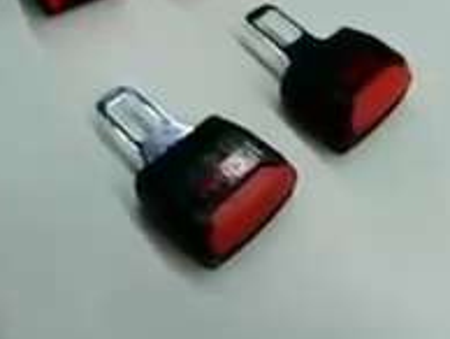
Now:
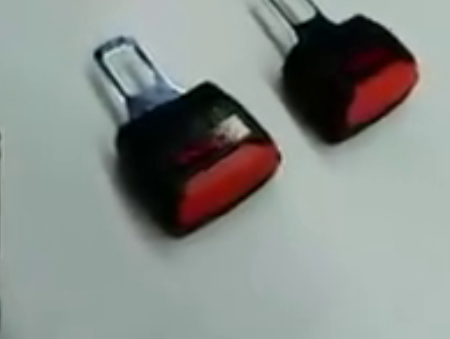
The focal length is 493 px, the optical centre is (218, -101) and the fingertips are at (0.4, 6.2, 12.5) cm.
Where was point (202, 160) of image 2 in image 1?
[222, 191]
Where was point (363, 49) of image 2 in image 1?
[354, 60]
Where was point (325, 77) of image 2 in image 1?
[322, 92]
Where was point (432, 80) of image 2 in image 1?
[423, 78]
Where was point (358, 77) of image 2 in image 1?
[354, 87]
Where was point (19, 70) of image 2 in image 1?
[26, 135]
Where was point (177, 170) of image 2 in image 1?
[199, 204]
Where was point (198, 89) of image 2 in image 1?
[204, 124]
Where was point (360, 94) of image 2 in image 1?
[359, 102]
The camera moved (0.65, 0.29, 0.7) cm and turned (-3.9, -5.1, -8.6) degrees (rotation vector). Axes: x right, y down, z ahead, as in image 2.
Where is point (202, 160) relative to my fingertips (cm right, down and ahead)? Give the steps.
Match in image 1: (222, 191)
Lens distortion: too large to triangulate
Estimated depth ≈ 15.7 cm
Right of the camera ≈ -0.6 cm
Down from the camera ≈ 9.2 cm
From the fingertips = (right, down, depth) − fingertips = (-0.6, 9.2, 15.7) − (0.4, 6.2, 12.5) = (-1.0, 3.0, 3.2) cm
Between the fingers? no
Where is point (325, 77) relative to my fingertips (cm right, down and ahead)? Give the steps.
Match in image 1: (322, 92)
Lens distortion: too large to triangulate
Estimated depth ≈ 19.6 cm
Right of the camera ≈ 4.5 cm
Down from the camera ≈ 7.6 cm
From the fingertips = (right, down, depth) − fingertips = (4.5, 7.6, 19.6) − (0.4, 6.2, 12.5) = (4.1, 1.4, 7.1) cm
Between the fingers? no
